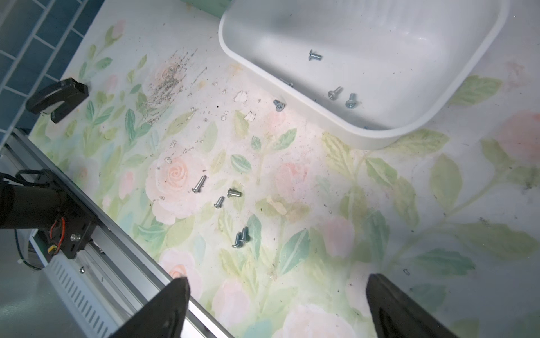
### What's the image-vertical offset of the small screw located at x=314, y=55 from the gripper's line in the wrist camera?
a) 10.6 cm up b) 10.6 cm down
a) 10.6 cm up

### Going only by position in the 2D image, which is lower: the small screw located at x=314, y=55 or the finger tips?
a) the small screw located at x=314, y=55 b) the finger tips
b) the finger tips

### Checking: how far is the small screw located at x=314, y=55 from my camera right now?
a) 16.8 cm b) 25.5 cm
b) 25.5 cm

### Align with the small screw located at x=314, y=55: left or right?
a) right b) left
a) right

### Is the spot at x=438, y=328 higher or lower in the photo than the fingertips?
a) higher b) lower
b) lower

